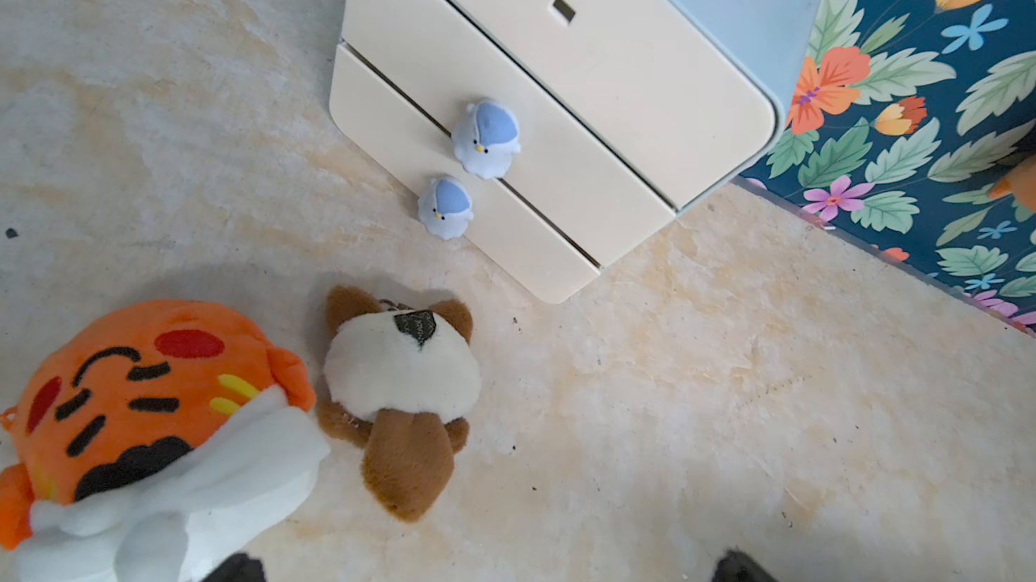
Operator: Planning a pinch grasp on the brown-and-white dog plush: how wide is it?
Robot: 62 mm
